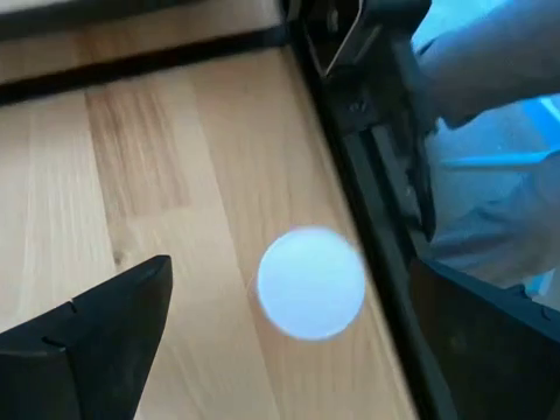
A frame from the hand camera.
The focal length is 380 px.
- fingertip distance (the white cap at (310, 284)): 1 inch
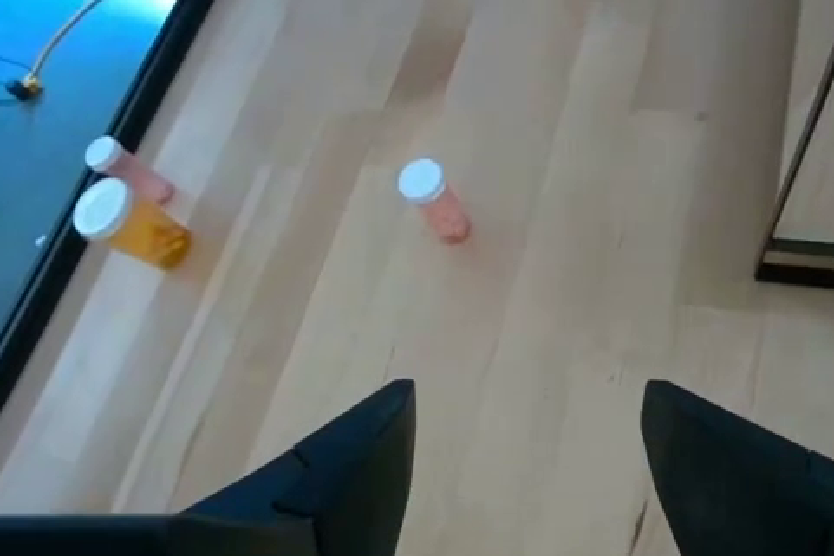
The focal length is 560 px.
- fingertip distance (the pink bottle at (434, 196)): 9 inches
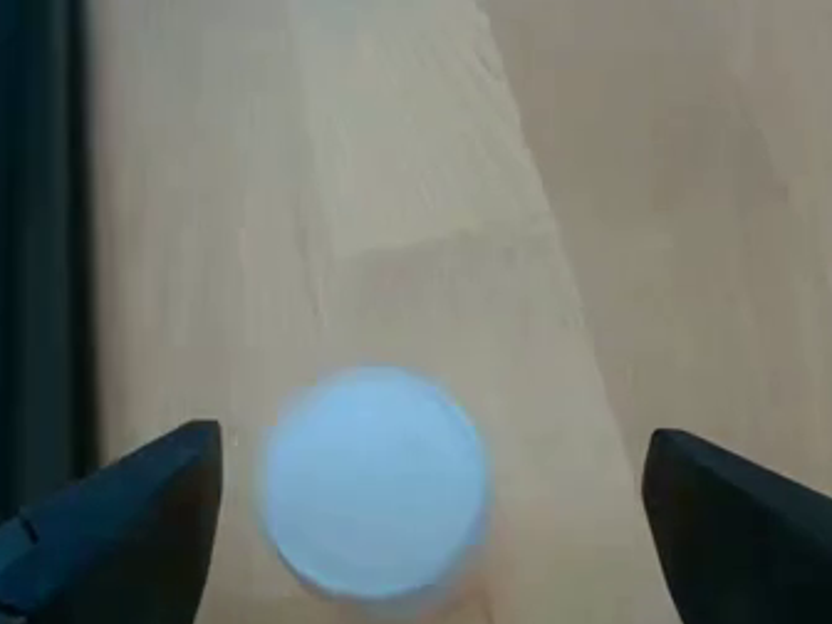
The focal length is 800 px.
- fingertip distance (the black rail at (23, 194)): 4 inches
